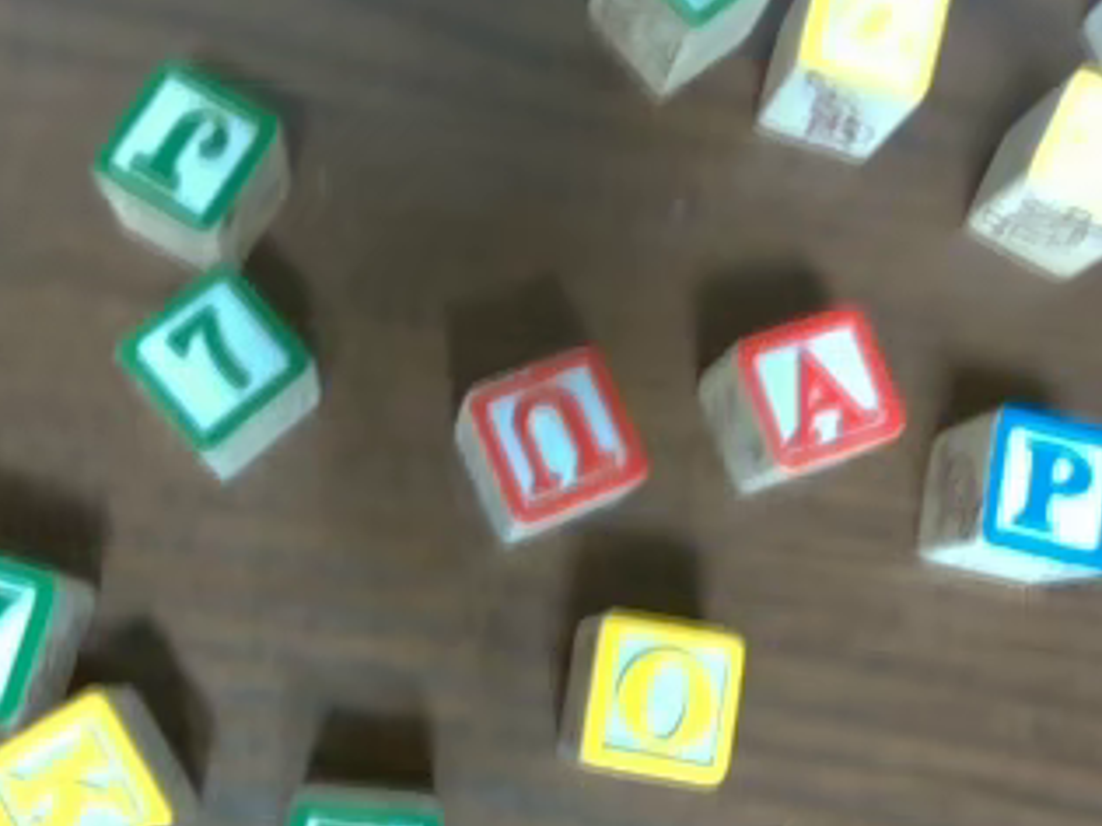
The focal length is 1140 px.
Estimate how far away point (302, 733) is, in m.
0.250
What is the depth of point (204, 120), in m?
0.238
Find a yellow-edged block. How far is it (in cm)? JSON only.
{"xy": [648, 715], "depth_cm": 22.5}
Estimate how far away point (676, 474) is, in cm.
26.4
